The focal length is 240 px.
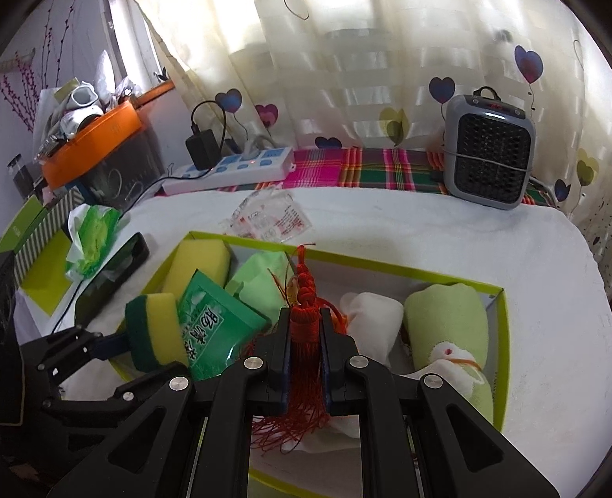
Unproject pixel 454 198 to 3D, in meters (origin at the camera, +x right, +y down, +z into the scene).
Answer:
(0.186, -0.064, 0.257)

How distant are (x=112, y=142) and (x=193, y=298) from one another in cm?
42.2

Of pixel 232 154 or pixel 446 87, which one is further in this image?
pixel 232 154

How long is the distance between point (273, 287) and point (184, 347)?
7.8cm

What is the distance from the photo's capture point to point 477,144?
20.0cm

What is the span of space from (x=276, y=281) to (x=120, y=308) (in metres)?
0.208

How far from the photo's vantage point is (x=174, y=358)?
135 millimetres

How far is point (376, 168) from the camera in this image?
341 mm

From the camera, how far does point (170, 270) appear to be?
193mm

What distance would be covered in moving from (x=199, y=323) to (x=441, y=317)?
155mm

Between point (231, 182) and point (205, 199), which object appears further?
point (231, 182)

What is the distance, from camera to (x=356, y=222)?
0.248 m

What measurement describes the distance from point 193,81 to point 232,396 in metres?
0.467

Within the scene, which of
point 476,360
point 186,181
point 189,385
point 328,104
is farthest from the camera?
point 186,181

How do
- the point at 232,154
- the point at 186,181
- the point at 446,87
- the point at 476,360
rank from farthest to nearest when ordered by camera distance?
the point at 232,154 > the point at 186,181 > the point at 446,87 > the point at 476,360

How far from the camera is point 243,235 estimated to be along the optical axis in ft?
0.821

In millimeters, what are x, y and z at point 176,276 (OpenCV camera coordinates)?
(-111, 23, 185)

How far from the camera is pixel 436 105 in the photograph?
28.0 cm

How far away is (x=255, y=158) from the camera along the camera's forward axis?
37.9cm

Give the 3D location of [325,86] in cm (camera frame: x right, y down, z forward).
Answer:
(3.1, -25.4, 31.6)

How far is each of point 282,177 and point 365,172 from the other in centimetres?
12.5

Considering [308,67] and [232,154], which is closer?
[308,67]

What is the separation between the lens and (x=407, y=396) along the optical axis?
0.062 m
